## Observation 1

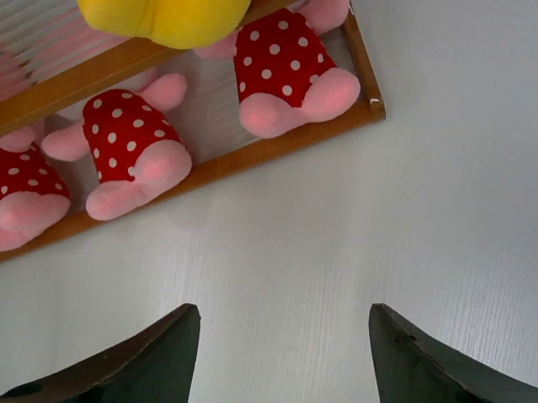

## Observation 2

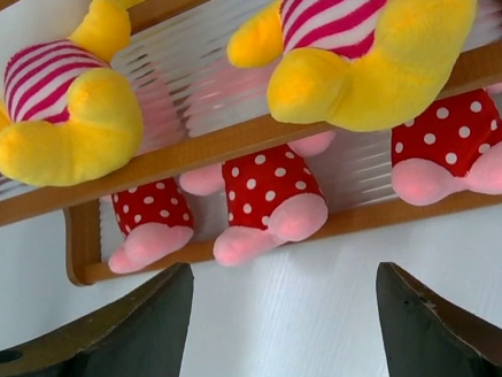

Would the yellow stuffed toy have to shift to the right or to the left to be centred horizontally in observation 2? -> left
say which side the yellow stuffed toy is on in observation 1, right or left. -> left
